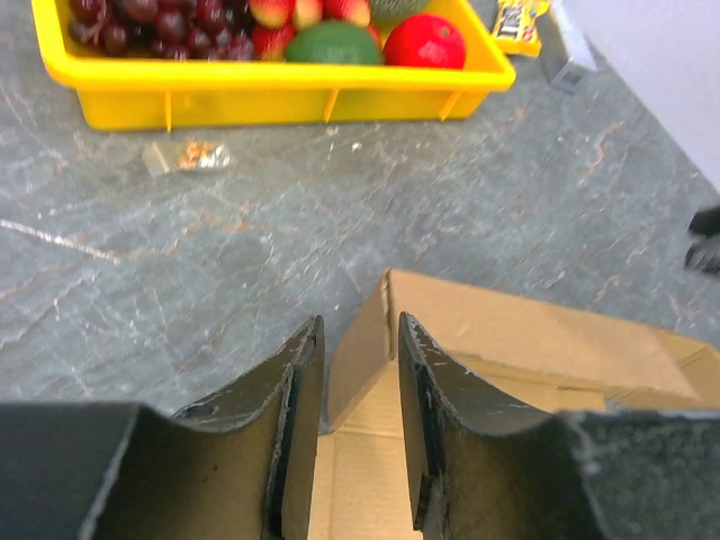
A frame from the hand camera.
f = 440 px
Order point (521, 216) and point (510, 402) by distance to the camera: which is closest? Answer in JSON.
Answer:
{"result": "point (510, 402)"}
